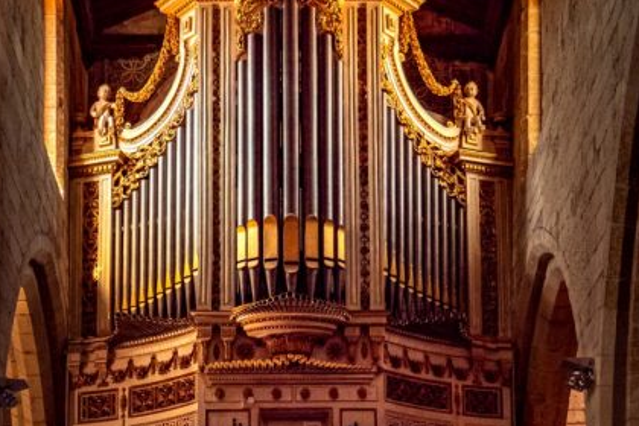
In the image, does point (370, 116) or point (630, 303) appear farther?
point (370, 116)

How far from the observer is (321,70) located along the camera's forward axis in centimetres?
2269

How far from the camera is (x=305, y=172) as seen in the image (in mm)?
22174

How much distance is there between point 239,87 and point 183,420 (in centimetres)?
372

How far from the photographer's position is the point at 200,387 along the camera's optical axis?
21.5 m

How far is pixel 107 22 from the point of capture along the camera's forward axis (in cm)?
2468

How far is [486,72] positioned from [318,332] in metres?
4.95

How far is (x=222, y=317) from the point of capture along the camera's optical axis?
21623mm

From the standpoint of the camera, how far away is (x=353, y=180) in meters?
22.2

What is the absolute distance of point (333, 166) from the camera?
22258 millimetres

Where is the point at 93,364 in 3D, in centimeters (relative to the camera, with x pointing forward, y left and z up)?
(2223, 244, -163)

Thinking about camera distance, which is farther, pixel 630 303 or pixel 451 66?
pixel 451 66

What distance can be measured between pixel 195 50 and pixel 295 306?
3.39 metres

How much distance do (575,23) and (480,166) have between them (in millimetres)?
4099

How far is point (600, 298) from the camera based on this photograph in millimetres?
17057

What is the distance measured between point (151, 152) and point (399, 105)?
2786 millimetres

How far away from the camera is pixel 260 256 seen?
21.8 m

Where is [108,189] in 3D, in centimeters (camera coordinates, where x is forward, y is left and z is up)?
(2285, 233, 26)

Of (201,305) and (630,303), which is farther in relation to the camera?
(201,305)

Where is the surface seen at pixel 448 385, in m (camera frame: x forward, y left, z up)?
(22.03, -1.37, -1.84)

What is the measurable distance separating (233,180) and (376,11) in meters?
2.55
